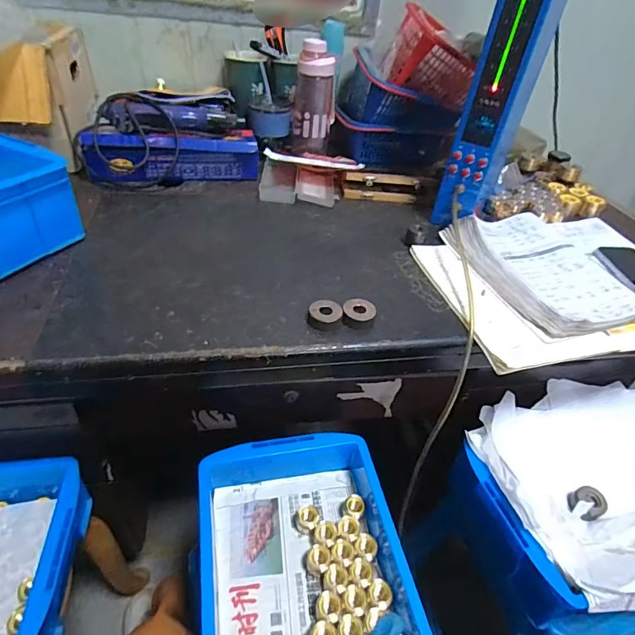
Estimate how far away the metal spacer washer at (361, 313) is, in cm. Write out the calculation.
Endpoints: (343, 311), (376, 311)
Actual span ≈ 4.2 cm
Span in pixels = 376 − 343 = 33 px
Focal length ≈ 430 px
Depth = focal length × actual span ÷ span in pixels = 430 × 4.2 ÷ 33 = 54.7 cm
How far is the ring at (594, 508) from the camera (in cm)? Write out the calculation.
Endpoints: (567, 503), (607, 503)
Actual span ≈ 5.8 cm
Span in pixels = 607 − 567 = 40 px
Depth = focal length × actual span ÷ span in pixels = 430 × 5.8 ÷ 40 = 62.4 cm
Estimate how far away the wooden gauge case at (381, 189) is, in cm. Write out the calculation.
Endpoints: (341, 184), (419, 190)
Actual span ≈ 14.5 cm
Span in pixels = √((419 − 341)² + (190 − 184)²) = 78 px
Depth = focal length × actual span ÷ span in pixels = 430 × 14.5 ÷ 78 = 79.9 cm
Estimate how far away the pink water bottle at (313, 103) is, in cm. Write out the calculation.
Endpoints: (319, 38), (309, 153)
Actual span ≈ 22.5 cm
Span in pixels = √((319 − 309)² + (153 − 38)²) = 115 px
Depth = focal length × actual span ÷ span in pixels = 430 × 22.5 ÷ 115 = 84.1 cm
